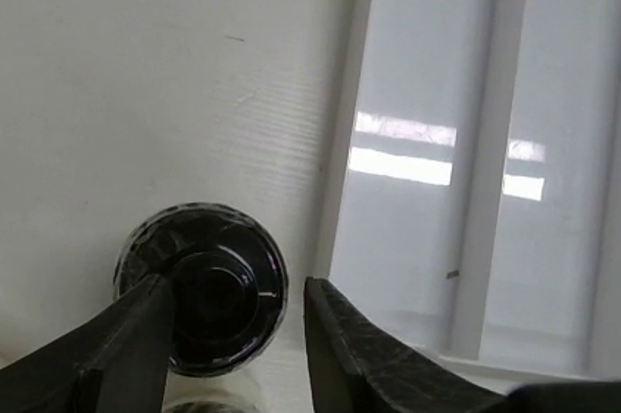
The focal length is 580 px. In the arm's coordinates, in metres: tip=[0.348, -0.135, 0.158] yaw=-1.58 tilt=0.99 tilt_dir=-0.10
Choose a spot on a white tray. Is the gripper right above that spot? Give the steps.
White tray: pixel (349, 143)
Where the gripper would land: (227, 287)
Offset right in the image: about 0.066 m
Offset up in the image: about 0.069 m
Image right, in the arm's axes = (cos(yaw), sin(yaw)) = (cos(-1.58), sin(-1.58)) = (-0.009, -1.000)
Image up, in the arm's axes = (-sin(yaw), cos(yaw)) = (1.000, -0.009)
Move = offset right * image right + offset up * image up = 0.066 * (-0.009, -1.000) + 0.069 * (1.000, -0.009) = (0.068, -0.067) m
Target = tip + move = (0.348, -0.135) + (0.068, -0.067) = (0.416, -0.202) m
Distance to move = sqrt(0.068^2 + (-0.067)^2) = 0.095 m
Lined up (within 0.02 m)? 0.095 >= 0.02, so no
